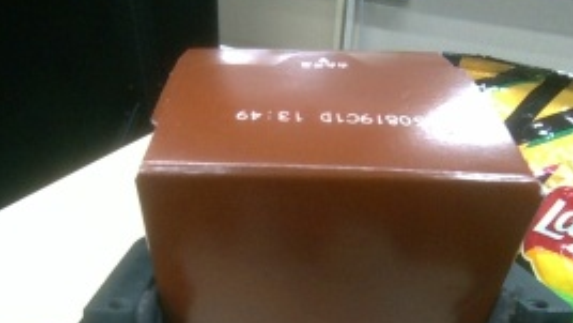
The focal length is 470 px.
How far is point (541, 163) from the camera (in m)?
0.173
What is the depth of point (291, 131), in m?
0.068
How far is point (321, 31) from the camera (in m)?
1.602
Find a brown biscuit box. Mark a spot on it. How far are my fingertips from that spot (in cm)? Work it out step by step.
Where the fingertips would meet: at (301, 256), depth ≈ 11.2 cm
Brown biscuit box: at (338, 189), depth ≈ 6.2 cm
Ahead = object depth - fingertip depth = 6.2 - 11.2 = -5.0 cm
Right of the fingertips ≈ 0.1 cm
Down from the fingertips ≈ -1.2 cm
Total distance = sqrt(ahead^2 + right^2 + down^2) = sqrt((-5.0)^2 + 0.1^2 + (-1.2)^2) = 5.1 cm
